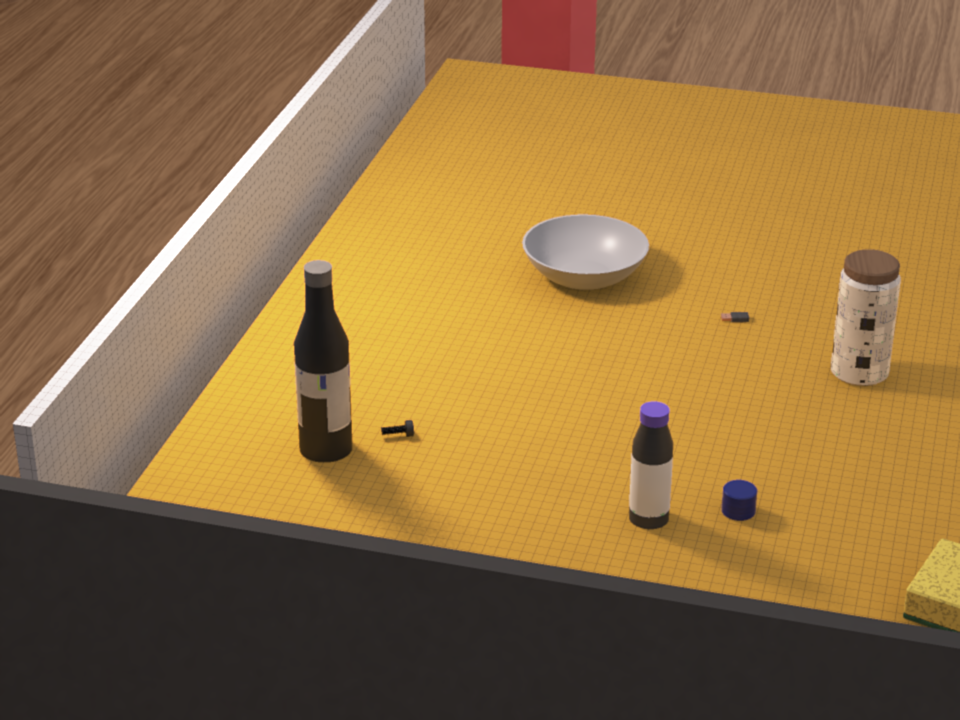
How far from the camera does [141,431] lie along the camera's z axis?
2.311 metres

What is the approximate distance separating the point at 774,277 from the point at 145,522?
1132 millimetres

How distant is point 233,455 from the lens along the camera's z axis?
2254 millimetres

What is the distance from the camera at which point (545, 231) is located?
8.657ft

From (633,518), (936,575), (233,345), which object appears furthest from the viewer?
(233,345)

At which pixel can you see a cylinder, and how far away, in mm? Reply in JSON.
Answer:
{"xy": [739, 500], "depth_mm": 2134}

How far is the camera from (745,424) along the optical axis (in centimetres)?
231.0

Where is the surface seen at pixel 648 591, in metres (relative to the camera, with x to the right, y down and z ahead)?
(0.136, 0.187, 1.629)

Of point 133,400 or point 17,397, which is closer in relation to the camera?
point 133,400

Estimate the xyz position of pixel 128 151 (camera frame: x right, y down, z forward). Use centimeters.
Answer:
(-85.7, -50.8, 492.5)

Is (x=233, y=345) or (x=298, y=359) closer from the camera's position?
(x=298, y=359)

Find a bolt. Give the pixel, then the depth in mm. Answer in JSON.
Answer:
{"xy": [400, 429], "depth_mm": 2280}

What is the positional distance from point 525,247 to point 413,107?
1.849 ft

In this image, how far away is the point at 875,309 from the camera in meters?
2.320

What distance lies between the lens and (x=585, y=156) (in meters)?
2.916

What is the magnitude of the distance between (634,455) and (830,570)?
23.3 centimetres

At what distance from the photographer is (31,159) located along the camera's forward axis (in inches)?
192.33

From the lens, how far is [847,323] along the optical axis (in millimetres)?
2343

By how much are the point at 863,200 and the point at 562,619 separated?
1304 mm
